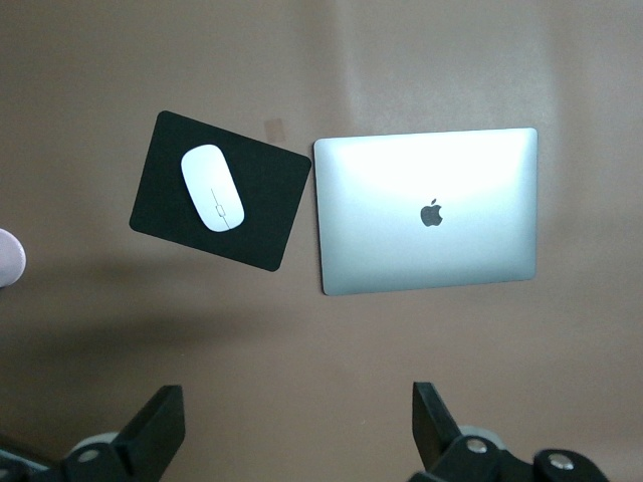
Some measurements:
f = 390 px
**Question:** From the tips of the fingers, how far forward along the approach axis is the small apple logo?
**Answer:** Estimated 371 mm.

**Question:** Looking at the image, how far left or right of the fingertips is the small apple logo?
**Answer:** It's 152 mm to the right.

